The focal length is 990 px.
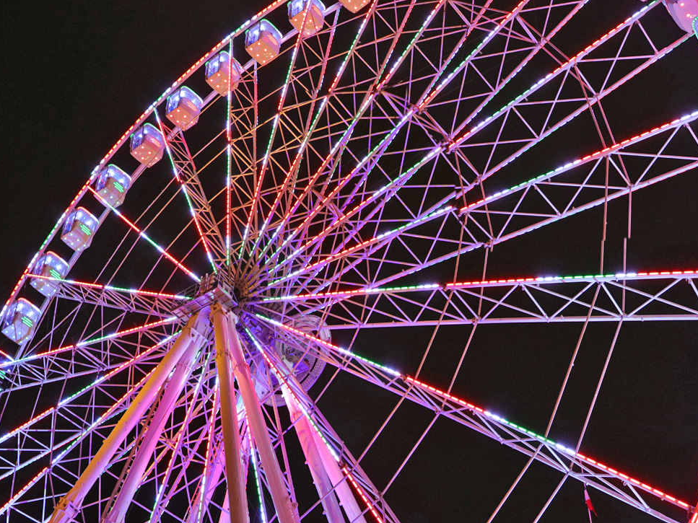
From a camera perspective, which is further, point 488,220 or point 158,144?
point 158,144

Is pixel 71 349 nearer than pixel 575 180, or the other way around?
pixel 71 349

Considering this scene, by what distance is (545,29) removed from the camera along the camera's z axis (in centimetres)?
1688

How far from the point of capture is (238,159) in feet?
60.2

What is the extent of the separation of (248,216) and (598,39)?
662cm

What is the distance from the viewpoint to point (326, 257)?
1665 centimetres

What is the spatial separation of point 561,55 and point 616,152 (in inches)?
92.9

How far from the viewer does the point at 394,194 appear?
17.0 meters

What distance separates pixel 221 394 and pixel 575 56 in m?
7.94

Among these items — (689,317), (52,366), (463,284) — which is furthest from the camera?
(52,366)

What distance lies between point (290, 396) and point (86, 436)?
14.8 feet

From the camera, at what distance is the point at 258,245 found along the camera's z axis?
1665 cm

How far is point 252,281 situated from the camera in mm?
16287

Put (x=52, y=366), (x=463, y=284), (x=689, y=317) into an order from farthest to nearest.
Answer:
(x=52, y=366) → (x=463, y=284) → (x=689, y=317)

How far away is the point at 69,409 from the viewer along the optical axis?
18478mm

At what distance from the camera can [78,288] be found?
19609mm

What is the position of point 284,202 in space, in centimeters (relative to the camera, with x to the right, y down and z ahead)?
(-109, -101, 1715)

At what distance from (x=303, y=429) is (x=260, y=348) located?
1.56 metres

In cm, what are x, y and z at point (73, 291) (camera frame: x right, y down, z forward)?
(-529, 59, 1969)

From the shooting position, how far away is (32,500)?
1766 cm

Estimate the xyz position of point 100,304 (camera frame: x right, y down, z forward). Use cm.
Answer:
(-455, 80, 1870)

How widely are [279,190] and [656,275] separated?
660 cm
